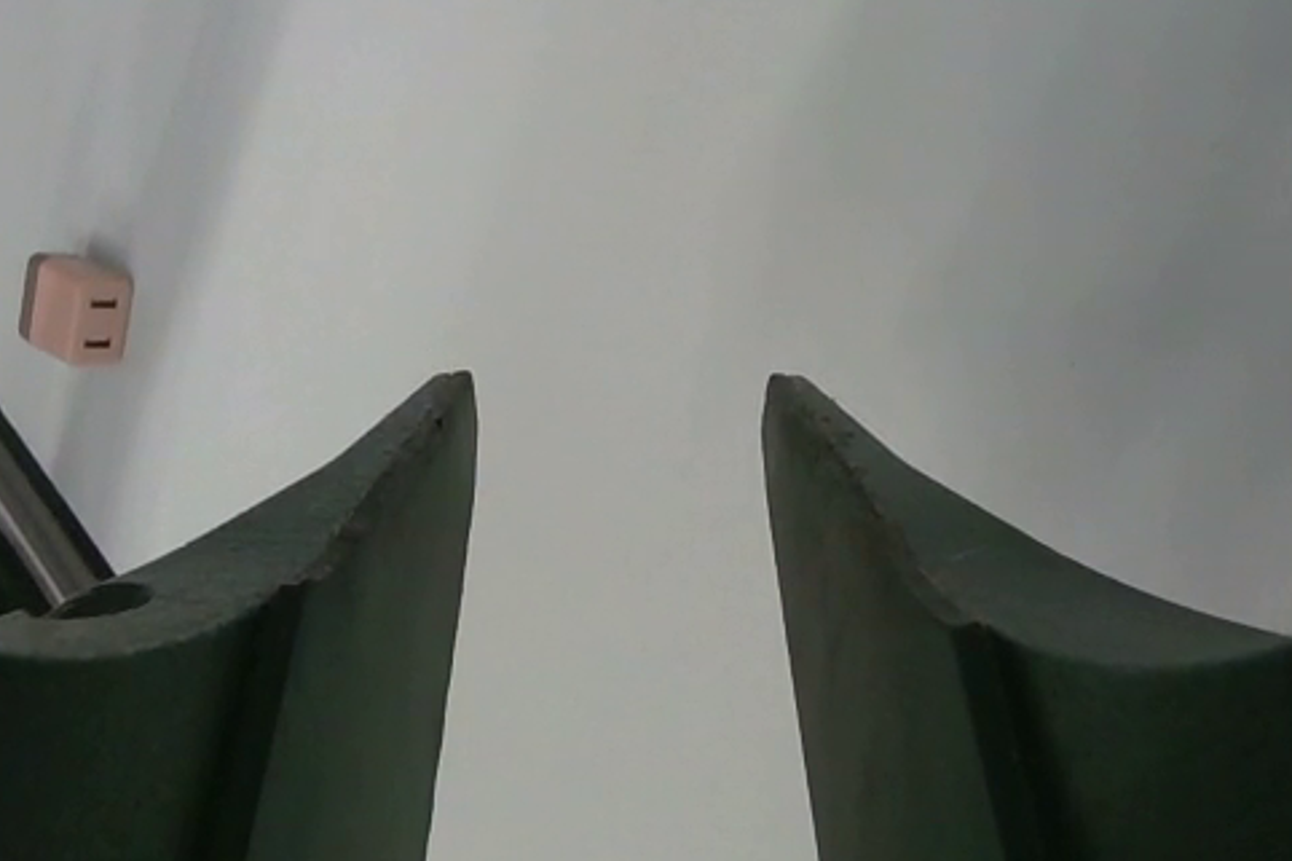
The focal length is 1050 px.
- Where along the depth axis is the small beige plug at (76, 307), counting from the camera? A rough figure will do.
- It's roughly 45 cm from the lens.
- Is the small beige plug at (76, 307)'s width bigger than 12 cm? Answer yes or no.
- No
